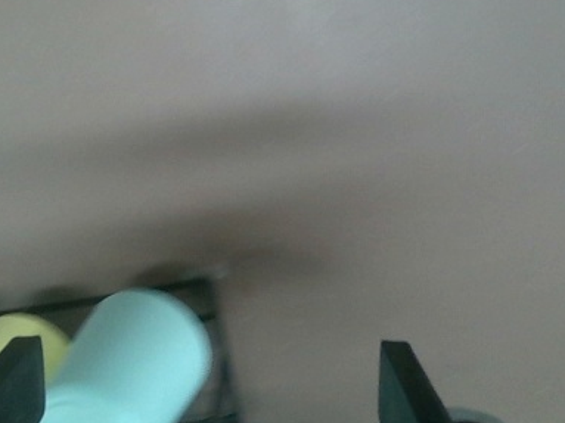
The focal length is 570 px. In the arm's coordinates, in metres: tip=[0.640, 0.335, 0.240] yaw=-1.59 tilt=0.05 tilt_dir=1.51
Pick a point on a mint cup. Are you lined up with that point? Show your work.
Mint cup: at (126, 388)
Where the gripper would land: (252, 190)
Gap right in the picture ≈ -0.054 m
Gap up in the picture ≈ -0.064 m
Picture right, in the arm's axes = (cos(yaw), sin(yaw)) = (cos(-1.59), sin(-1.59)) = (-0.019, -1.000)
Picture up, in the arm's axes = (-sin(yaw), cos(yaw)) = (1.000, -0.019)
Move = gap right · picture right + gap up · picture up = -0.054 · (-0.019, -1.000) + (-0.064) · (1.000, -0.019) = (-0.063, 0.055) m
New position = tip + move = (0.640, 0.335) + (-0.063, 0.055) = (0.577, 0.390) m
Length of the move = √((-0.063)² + 0.055²) = 0.084 m
Lined up (within 0.02 m)? 0.084 ≥ 0.02, so no
